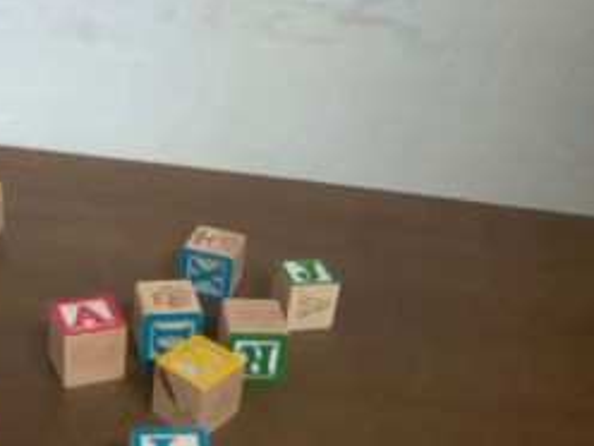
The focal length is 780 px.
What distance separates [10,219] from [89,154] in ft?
0.419

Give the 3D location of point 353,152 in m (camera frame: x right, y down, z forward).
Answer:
(0.047, -0.058, 0.647)

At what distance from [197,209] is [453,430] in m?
0.263

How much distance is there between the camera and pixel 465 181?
0.665 m

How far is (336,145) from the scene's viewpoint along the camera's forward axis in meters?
0.643

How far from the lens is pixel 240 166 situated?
0.645m

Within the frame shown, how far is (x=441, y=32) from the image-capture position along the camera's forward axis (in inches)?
24.06

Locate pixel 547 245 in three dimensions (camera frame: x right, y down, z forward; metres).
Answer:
(0.196, 0.018, 0.609)

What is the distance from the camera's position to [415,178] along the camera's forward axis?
66.1cm

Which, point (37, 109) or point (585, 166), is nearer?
point (37, 109)

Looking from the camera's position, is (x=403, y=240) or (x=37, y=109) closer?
(x=403, y=240)

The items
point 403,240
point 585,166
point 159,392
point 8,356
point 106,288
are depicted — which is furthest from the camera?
point 585,166

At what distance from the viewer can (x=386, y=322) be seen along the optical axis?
0.467 metres

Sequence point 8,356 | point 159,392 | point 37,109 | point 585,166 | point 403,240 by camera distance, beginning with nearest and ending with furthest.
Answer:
point 159,392 → point 8,356 → point 403,240 → point 37,109 → point 585,166

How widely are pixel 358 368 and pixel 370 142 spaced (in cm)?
26.7

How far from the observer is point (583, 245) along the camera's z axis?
2.033ft

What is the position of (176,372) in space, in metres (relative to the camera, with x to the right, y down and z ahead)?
(-0.054, 0.067, 0.344)

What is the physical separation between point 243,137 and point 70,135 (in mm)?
137

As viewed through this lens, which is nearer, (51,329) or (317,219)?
(51,329)

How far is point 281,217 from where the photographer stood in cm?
57.7

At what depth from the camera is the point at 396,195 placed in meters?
0.650

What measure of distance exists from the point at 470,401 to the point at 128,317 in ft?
0.630

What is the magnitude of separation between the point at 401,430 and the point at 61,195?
306 millimetres
